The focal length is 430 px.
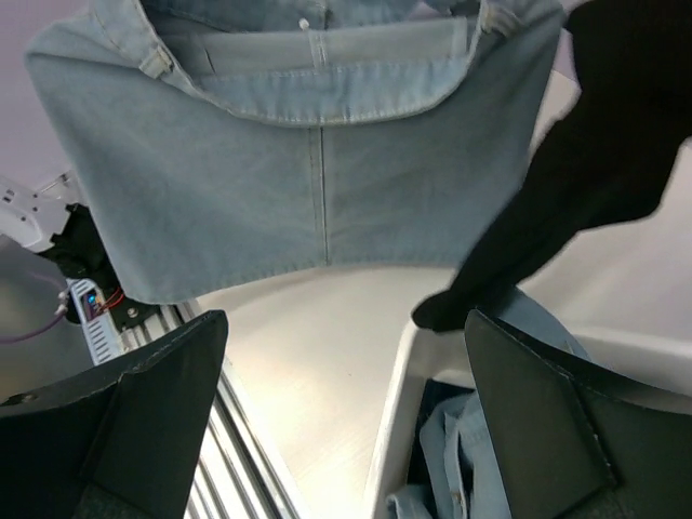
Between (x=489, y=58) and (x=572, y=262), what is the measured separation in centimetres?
33.4

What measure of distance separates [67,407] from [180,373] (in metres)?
0.041

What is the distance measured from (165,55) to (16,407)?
27.7 cm

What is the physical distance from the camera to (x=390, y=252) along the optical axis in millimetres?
502

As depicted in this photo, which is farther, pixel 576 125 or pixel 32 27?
pixel 32 27

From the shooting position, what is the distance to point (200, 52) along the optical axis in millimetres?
300

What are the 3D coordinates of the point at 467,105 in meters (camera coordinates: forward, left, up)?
(0.355, -0.099, 0.134)

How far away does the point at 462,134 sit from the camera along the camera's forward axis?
38.1 cm

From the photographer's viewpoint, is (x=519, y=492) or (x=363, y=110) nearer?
(x=519, y=492)

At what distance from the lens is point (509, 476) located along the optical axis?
0.362 ft

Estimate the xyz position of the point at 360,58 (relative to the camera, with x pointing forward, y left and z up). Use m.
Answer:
(0.313, -0.008, 0.152)

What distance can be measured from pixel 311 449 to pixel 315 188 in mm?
309

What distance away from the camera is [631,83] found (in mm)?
215

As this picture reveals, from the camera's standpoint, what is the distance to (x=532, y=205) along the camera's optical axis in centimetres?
25.6

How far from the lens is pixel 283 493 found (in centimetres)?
48.8

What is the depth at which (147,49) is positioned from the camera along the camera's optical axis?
0.279 meters

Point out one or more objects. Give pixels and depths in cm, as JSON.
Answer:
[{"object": "skirt", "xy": [314, 162], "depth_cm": 38.4}]

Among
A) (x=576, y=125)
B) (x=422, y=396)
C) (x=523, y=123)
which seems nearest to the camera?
(x=576, y=125)
